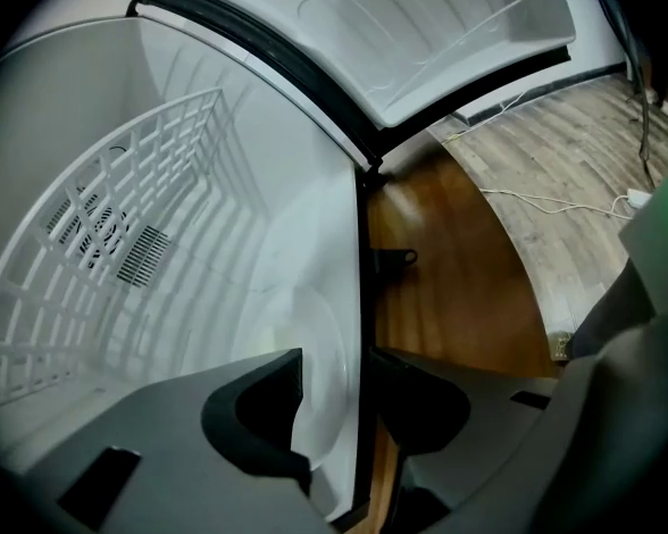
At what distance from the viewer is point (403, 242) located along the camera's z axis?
17.4 cm

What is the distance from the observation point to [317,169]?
0.253m

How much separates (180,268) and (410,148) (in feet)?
1.338

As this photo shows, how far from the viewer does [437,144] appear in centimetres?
19.3

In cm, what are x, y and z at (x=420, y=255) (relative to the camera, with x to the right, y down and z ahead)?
(8.4, -1.2, 15.5)

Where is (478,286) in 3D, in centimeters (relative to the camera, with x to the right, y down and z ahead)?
(11.0, 1.5, 10.8)

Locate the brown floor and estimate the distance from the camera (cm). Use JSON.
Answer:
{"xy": [460, 285], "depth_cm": 11.9}

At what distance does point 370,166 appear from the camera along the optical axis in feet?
0.810

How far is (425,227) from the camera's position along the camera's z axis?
0.163m

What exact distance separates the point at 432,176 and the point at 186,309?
0.379 meters

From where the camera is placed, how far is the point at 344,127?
0.654ft

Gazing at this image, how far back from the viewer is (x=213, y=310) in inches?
9.11

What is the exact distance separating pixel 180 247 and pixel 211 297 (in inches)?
3.77

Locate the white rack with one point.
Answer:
[95,251]

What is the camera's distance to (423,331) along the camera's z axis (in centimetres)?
12.6

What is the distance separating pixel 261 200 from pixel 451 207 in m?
0.318

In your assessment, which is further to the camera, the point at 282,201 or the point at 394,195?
the point at 282,201

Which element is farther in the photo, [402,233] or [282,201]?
[282,201]

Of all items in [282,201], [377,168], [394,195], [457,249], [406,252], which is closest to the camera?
[457,249]
